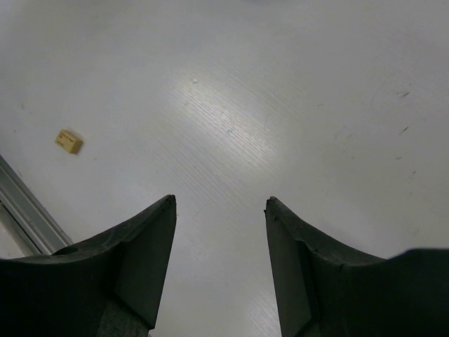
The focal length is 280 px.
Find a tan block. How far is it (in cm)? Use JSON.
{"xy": [69, 141], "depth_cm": 37.8}
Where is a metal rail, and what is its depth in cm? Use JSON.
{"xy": [21, 210], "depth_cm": 40.9}
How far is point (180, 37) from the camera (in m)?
0.354
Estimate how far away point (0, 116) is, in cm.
43.3
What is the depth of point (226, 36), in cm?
33.6
